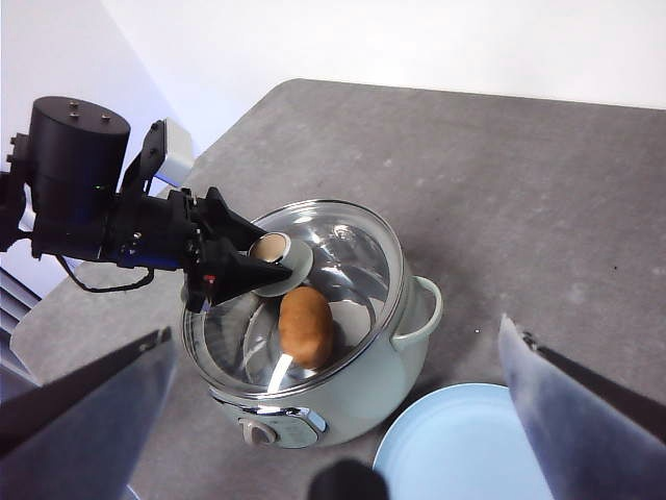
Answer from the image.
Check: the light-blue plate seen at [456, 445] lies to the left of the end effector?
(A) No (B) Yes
(A) No
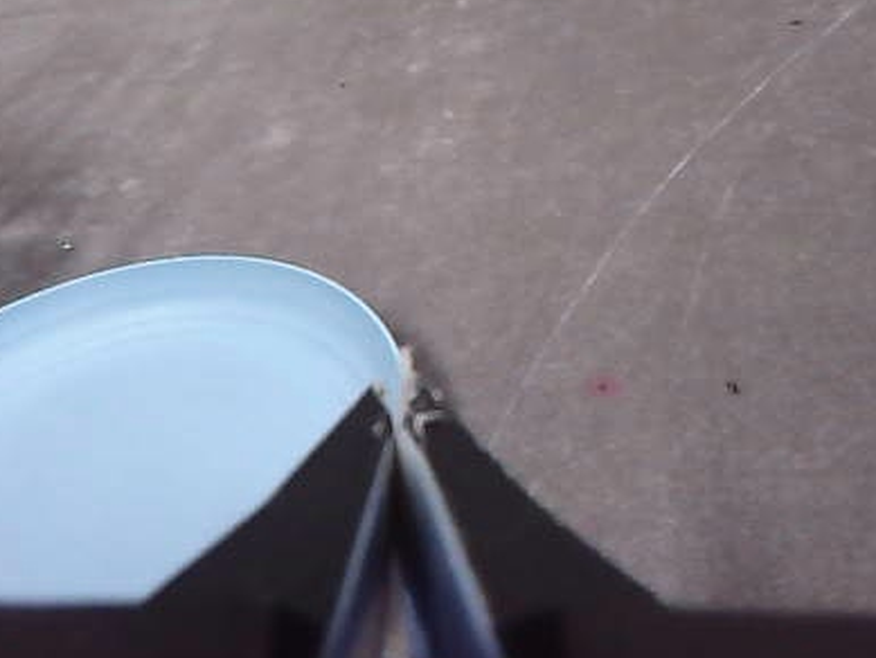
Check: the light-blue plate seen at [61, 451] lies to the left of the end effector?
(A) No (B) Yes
(B) Yes
